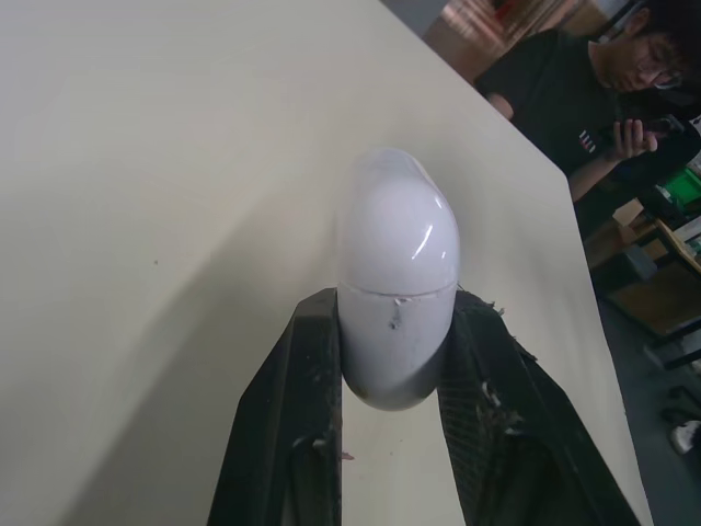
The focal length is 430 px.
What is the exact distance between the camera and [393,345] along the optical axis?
70mm

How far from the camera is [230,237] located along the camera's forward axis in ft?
0.51

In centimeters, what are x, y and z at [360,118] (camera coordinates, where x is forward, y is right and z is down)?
(27.3, 0.6, -9.2)

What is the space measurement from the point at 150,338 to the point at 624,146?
118.1cm

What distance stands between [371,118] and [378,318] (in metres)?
0.24

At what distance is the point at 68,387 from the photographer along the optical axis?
3.92 inches

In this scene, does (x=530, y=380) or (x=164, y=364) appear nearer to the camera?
(x=530, y=380)

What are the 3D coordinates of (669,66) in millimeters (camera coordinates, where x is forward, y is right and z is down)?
(903, 679, -419)

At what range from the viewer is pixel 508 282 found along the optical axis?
265 mm

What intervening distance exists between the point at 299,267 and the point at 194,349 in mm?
55

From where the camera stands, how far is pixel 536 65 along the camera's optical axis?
3.381 feet

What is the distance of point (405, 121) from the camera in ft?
1.04

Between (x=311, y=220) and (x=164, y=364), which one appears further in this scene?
(x=311, y=220)

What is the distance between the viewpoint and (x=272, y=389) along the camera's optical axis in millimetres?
63

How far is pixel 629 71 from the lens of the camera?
0.95 metres

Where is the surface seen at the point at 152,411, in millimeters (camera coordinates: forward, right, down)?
(106, -49, 37)

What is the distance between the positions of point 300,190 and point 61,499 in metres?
0.14

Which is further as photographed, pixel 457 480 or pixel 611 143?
pixel 611 143

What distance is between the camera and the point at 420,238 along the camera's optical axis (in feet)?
0.22

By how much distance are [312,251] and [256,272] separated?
0.03 meters

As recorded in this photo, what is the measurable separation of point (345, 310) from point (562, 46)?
118.8cm

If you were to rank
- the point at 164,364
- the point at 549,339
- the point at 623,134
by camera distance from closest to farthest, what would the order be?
the point at 164,364, the point at 549,339, the point at 623,134

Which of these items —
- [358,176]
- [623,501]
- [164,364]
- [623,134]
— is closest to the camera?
[623,501]
